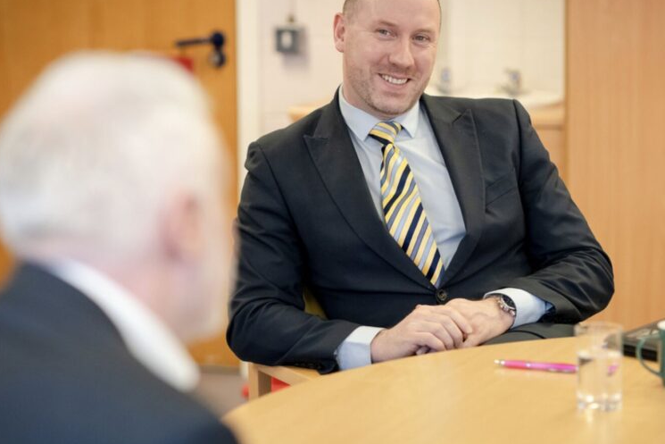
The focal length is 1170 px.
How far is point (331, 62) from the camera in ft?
14.1

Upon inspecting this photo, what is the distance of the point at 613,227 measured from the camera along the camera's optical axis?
349 cm

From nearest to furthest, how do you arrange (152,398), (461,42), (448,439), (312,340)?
1. (152,398)
2. (448,439)
3. (312,340)
4. (461,42)

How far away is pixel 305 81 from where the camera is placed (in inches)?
170

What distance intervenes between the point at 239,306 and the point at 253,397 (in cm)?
18

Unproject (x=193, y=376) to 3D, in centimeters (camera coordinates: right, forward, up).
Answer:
(-13, 111, -15)

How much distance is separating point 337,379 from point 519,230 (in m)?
0.91

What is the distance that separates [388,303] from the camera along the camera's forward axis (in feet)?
8.09

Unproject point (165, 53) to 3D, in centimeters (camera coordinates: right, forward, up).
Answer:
(-62, 441, 63)

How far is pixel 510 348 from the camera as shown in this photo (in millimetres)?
1962

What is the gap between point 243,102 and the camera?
4.37 meters

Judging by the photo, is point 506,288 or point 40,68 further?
point 40,68

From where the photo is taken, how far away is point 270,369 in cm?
228

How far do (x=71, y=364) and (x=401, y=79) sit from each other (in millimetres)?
1685

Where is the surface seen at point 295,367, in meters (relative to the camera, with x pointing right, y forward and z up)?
(-0.07, 2.26, -0.28)

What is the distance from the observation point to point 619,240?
11.5ft

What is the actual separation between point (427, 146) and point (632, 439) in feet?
4.03

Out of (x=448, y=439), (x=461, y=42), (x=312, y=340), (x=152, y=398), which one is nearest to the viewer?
(x=152, y=398)

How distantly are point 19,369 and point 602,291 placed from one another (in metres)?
1.75

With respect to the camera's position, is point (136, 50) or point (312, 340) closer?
point (312, 340)

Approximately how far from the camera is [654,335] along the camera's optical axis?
183cm

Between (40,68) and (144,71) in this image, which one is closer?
(144,71)

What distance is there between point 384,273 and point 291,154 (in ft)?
1.07
